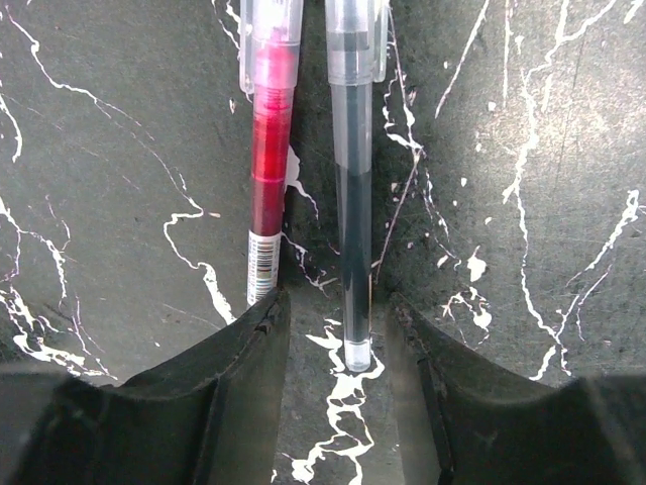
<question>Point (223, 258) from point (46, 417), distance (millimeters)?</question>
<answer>117 mm</answer>
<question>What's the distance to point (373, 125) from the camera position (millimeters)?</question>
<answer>117 mm</answer>
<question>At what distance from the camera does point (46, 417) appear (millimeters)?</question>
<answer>34 mm</answer>
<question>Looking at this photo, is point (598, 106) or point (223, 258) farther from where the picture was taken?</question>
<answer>point (223, 258)</answer>
